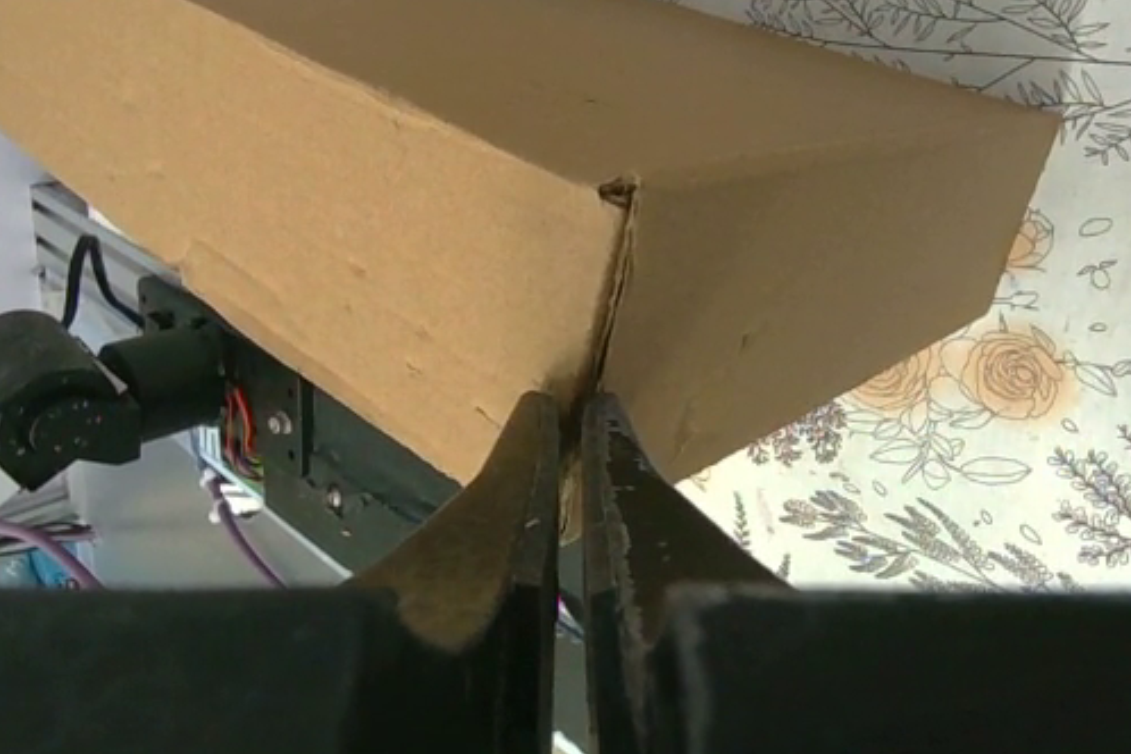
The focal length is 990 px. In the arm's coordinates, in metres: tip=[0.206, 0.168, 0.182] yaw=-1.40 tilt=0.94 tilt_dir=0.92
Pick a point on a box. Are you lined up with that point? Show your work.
Box: at (507, 182)
Where the gripper would land, going straight down: (884, 285)
Error right in the image ≈ -0.007 m
Error up in the image ≈ 0.034 m
Image right, in the arm's axes = (cos(yaw), sin(yaw)) = (cos(-1.40), sin(-1.40)) = (0.170, -0.985)
Image up, in the arm's axes = (-sin(yaw), cos(yaw)) = (0.985, 0.170)
Move = error right * image right + error up * image up = -0.007 * (0.170, -0.985) + 0.034 * (0.985, 0.170) = (0.032, 0.013) m
Target = tip + move = (0.206, 0.168) + (0.032, 0.013) = (0.238, 0.181) m
Length of the move = sqrt(0.032^2 + 0.013^2) = 0.035 m
Lined up (within 0.02 m)? 0.035 >= 0.02, so no
